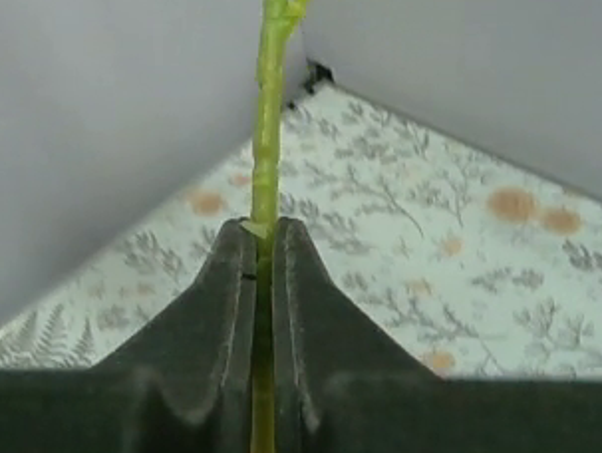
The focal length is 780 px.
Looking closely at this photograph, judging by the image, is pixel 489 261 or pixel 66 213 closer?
pixel 489 261

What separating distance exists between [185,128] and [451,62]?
9.95 inches

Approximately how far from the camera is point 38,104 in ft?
1.979

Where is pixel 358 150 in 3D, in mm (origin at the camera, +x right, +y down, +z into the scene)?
(52, -71, 714)

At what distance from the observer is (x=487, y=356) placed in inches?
21.63

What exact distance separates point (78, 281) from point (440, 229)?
29.8cm

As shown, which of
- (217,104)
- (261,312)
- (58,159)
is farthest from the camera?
(217,104)

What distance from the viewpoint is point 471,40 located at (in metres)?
0.645

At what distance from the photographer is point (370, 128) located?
28.92 inches

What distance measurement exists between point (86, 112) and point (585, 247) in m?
0.411

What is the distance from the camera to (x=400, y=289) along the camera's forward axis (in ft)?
1.966

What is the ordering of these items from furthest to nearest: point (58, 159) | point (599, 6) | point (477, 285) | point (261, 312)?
point (58, 159), point (477, 285), point (599, 6), point (261, 312)

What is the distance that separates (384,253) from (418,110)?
0.180 m

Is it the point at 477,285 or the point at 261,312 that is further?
the point at 477,285

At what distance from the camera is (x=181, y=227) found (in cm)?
67.5

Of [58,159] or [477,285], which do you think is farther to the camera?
[58,159]

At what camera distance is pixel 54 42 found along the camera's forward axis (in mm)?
589

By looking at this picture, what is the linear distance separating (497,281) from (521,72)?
172 millimetres

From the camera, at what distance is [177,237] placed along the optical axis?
0.666 meters

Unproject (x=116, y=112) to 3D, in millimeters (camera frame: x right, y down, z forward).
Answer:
(-160, -99, 664)

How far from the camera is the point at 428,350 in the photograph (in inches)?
22.01

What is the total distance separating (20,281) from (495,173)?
0.415m

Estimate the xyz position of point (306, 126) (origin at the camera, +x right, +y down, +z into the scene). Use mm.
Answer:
(6, -98, 750)
